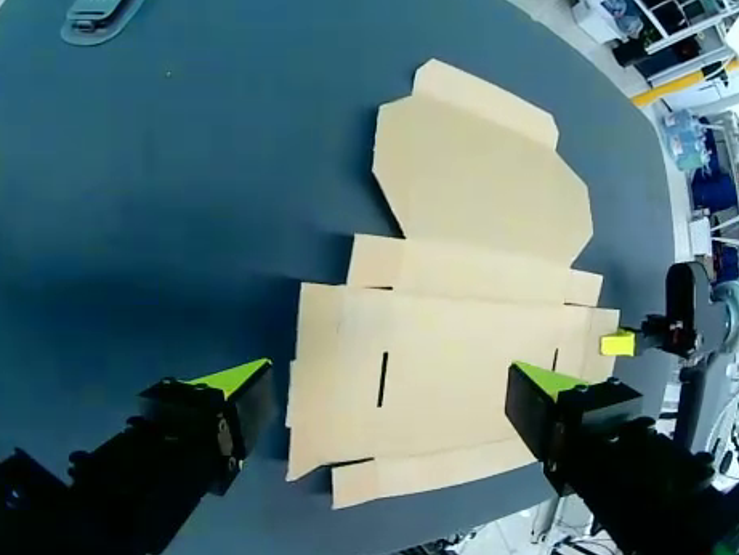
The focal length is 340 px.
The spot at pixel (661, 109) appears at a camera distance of 239.4 cm.
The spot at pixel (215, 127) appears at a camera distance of 20.9 cm.
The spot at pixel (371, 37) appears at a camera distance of 25.6 cm.
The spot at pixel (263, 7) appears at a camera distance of 21.8 cm.
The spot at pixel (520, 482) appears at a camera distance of 30.8 cm.
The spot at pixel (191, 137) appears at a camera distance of 20.3 cm.
